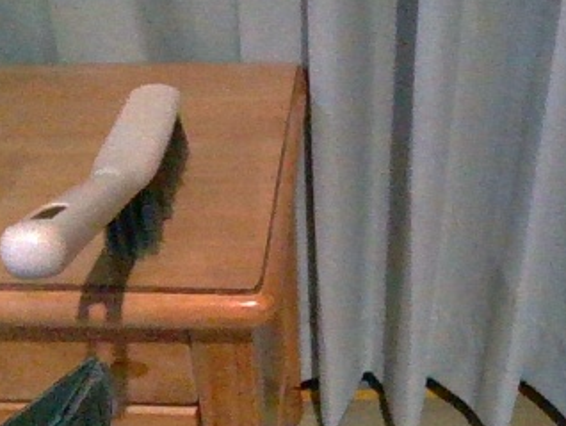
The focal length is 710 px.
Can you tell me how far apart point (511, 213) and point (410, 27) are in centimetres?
25.9

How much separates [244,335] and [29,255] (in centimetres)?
16.7

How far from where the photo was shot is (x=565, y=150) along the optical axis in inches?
29.54

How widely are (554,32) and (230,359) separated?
0.47 m

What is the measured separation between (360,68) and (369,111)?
0.177 ft

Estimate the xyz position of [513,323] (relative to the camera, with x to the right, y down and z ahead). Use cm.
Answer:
(29.1, 13.9, 87.2)

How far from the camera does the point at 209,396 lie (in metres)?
0.43

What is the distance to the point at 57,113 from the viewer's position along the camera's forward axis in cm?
61.1

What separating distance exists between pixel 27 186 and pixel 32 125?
10.8 centimetres

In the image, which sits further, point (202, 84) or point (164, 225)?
point (202, 84)

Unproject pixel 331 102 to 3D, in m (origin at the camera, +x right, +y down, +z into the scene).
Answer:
(0.051, -0.112, 0.726)

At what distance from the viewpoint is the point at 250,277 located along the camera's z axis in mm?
408

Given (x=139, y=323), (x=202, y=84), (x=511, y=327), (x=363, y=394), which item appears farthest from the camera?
(x=363, y=394)

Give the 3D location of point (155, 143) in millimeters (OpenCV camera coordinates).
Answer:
(-75, -41, 428)

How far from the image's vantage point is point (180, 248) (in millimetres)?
432

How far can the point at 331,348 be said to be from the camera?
0.91 meters

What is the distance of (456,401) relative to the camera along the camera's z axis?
105.1 cm

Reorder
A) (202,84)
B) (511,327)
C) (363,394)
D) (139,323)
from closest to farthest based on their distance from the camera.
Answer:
(139,323), (202,84), (511,327), (363,394)

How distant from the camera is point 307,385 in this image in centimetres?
102.0

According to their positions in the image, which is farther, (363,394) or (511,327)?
(363,394)

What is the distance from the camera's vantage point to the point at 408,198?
2.600ft

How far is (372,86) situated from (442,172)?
12.1cm

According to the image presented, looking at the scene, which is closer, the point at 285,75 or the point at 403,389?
the point at 285,75
